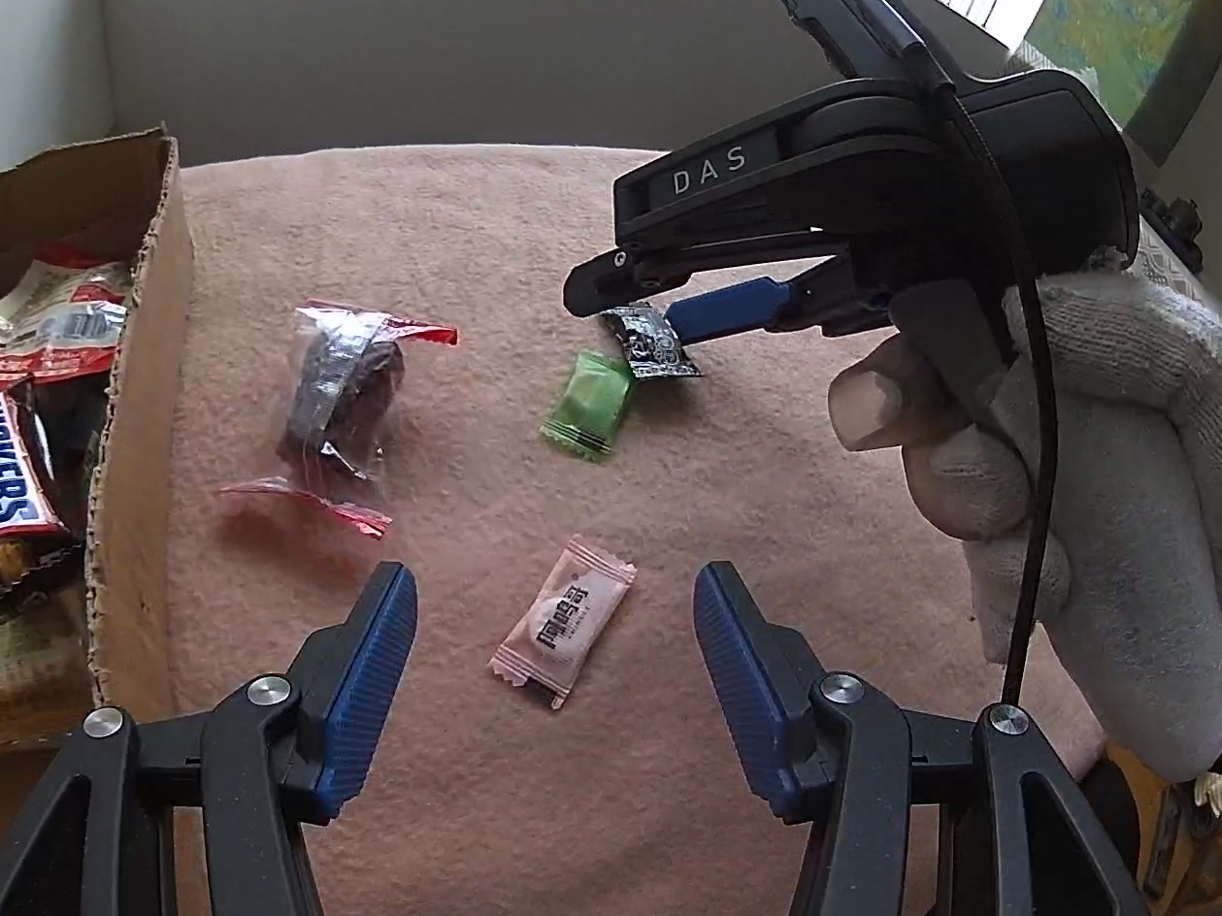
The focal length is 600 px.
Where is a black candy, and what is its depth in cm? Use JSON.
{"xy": [650, 343], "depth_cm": 22.9}
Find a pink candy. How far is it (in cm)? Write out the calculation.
Location: (563, 634)
Endpoints: (532, 602), (597, 640)
Size in pixels = sqrt((597 - 532)^2 + (640 - 602)^2) = 75 px
True size ≈ 2.1 cm
Distance = focal length * true size / size in pixels = 600 * 2.1 / 75 = 16.8 cm
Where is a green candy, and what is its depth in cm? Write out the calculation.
Location: (592, 401)
Endpoints: (561, 390), (624, 417)
Size in pixels = sqrt((624 - 561)^2 + (417 - 390)^2) = 69 px
True size ≈ 2.4 cm
Distance = focal length * true size / size in pixels = 600 * 2.4 / 69 = 20.9 cm
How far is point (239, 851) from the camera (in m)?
0.045
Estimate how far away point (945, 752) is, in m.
0.062
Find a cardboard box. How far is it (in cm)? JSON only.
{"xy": [146, 318], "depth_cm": 13.1}
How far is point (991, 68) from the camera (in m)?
0.806
